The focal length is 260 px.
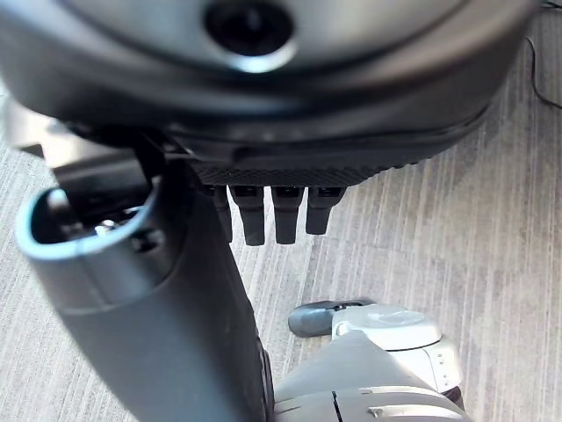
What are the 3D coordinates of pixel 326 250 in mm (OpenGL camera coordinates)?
(109, -70, -628)

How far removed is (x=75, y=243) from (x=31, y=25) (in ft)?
0.111

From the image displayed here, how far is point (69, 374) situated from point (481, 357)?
981 millimetres

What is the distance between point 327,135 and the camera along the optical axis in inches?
2.21

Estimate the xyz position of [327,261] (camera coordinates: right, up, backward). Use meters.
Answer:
(0.110, -0.096, -0.623)

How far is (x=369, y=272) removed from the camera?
0.609 metres

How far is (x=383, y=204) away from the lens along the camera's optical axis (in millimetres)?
633

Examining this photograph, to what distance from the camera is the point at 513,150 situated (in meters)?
0.633

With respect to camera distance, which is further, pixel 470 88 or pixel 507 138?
pixel 507 138

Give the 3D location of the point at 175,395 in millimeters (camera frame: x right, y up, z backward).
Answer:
(-27, -45, -68)

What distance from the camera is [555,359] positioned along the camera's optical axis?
555mm

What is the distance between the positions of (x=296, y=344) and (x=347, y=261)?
22.1cm

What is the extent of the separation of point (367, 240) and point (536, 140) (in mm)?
477

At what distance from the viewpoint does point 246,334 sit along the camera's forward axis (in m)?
0.084

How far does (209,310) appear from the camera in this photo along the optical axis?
6.8 cm

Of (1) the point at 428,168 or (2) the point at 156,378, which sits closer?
(2) the point at 156,378

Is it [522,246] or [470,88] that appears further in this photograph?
[522,246]

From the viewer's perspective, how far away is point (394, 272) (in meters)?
0.605

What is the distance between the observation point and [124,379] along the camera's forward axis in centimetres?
6.1

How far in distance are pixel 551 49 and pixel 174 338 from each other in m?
1.050

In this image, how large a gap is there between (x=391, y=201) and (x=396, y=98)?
0.632 meters
